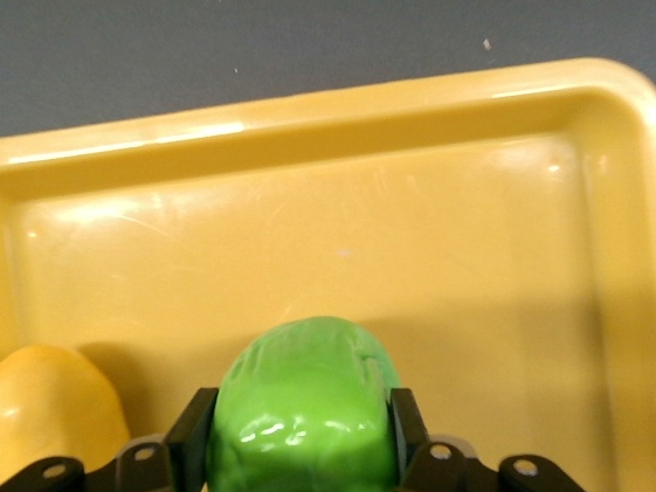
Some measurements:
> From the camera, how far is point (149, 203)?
~0.220 m
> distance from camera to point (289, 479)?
~0.122 m
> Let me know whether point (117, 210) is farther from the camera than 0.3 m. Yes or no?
no
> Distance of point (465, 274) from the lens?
~0.211 m
